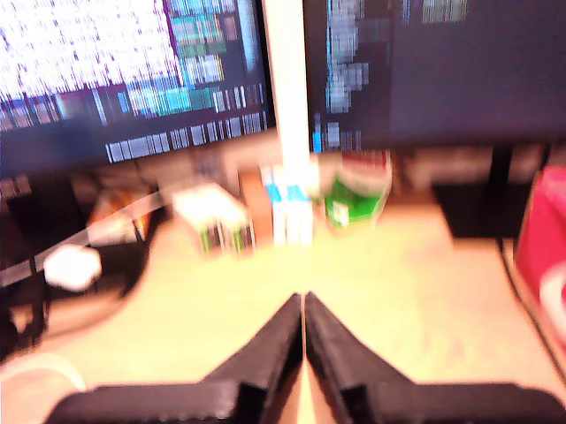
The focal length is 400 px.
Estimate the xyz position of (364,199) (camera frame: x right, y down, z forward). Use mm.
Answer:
(108, -32, 599)

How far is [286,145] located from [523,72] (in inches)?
12.87

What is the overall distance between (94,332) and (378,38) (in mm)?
447

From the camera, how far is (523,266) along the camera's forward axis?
0.447 meters

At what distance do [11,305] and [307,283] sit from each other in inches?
13.44

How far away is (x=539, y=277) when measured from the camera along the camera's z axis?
414mm

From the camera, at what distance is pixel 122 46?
1.472 feet

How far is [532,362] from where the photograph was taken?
0.357 meters

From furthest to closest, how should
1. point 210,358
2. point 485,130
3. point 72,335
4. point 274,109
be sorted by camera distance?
point 274,109
point 485,130
point 72,335
point 210,358

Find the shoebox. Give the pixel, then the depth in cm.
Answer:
(544, 266), 40.6 cm

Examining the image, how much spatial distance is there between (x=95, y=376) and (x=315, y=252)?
0.925ft

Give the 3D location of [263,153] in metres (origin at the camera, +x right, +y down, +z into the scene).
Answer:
(-0.047, -0.109, 0.647)

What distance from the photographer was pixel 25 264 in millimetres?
515

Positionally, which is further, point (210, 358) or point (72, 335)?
point (72, 335)

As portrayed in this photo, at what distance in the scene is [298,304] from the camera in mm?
121

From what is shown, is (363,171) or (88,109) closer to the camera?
(88,109)

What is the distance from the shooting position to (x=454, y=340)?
38.5 centimetres

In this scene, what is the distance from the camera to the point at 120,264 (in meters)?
0.510
